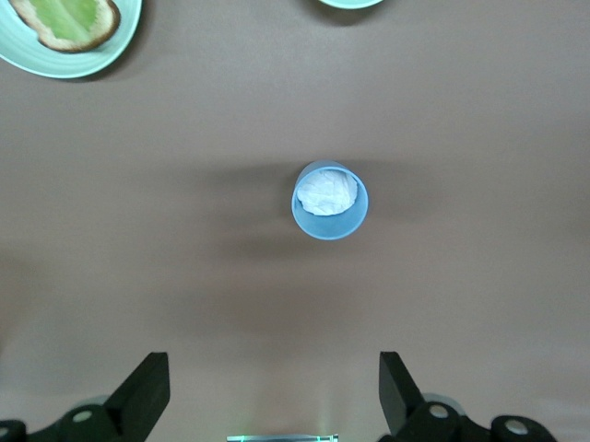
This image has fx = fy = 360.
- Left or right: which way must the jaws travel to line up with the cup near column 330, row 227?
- right
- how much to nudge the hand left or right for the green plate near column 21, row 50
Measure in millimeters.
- left: 293 millimeters
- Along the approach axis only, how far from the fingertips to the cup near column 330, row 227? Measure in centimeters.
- 25.0 centimeters
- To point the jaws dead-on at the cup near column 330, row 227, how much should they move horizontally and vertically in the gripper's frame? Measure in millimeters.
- right: 47 millimeters; up: 37 millimeters
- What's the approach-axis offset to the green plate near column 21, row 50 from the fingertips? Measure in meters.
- 0.246 meters
